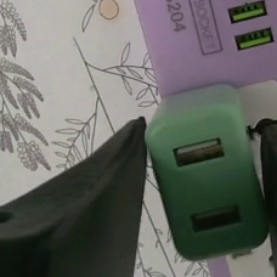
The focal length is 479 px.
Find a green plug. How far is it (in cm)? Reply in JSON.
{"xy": [205, 173], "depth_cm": 12.1}
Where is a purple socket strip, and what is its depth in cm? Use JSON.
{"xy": [205, 12], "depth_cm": 16.2}
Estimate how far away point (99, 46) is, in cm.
19.4
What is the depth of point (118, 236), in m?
0.098
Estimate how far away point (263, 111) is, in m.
0.167
